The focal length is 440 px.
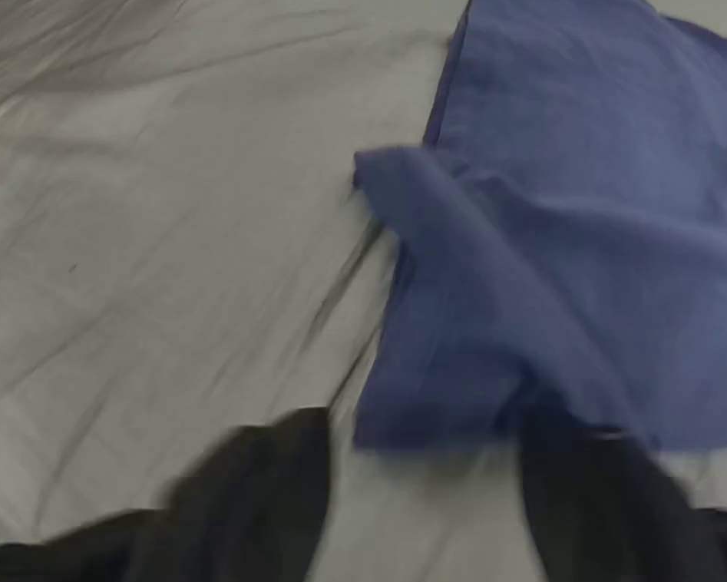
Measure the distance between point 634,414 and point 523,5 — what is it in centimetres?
26.0

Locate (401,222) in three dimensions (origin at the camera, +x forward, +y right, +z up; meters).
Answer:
(0.172, 0.015, 0.027)

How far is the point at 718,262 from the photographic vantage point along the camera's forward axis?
168mm

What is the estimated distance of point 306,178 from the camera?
0.595 ft

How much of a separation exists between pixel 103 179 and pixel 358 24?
0.16 m

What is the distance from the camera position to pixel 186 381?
0.489 ft

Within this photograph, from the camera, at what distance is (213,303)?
0.16 m

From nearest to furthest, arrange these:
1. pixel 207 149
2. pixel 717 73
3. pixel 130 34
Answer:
pixel 207 149, pixel 130 34, pixel 717 73

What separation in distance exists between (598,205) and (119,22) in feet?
0.97

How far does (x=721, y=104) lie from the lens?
22.3 centimetres

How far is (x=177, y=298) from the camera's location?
159 millimetres

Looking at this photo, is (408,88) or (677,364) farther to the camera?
(408,88)

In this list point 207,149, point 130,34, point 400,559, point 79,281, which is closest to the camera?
point 400,559

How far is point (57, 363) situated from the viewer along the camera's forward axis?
145 mm

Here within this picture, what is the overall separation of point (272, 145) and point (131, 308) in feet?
0.30

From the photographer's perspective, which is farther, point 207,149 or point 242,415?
point 207,149

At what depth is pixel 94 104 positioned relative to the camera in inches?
7.38

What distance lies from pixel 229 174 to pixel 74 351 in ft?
0.32

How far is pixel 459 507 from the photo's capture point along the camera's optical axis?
143 mm

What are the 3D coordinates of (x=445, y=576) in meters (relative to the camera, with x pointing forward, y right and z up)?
(0.134, 0.025, -0.102)

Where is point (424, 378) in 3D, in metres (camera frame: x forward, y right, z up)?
(0.155, 0.021, -0.032)

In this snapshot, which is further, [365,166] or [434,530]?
[365,166]

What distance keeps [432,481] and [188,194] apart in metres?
0.15
